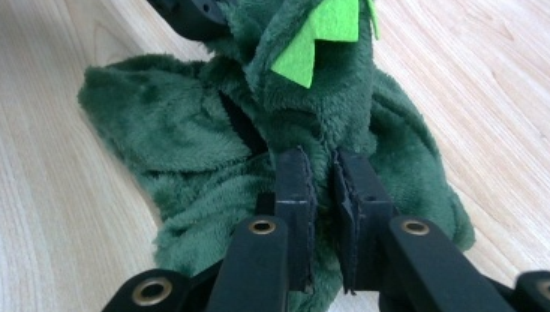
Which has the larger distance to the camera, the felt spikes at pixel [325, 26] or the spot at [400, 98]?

the spot at [400, 98]

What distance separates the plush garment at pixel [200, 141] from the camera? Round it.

~15 centimeters

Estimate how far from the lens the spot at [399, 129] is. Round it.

~12 centimeters

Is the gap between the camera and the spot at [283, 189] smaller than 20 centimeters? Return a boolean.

true

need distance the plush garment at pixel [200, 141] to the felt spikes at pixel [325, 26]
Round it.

~8 centimeters

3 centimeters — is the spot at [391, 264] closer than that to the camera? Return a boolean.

false

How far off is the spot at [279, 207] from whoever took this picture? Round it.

~8 centimeters

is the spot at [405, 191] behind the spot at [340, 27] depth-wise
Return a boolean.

true

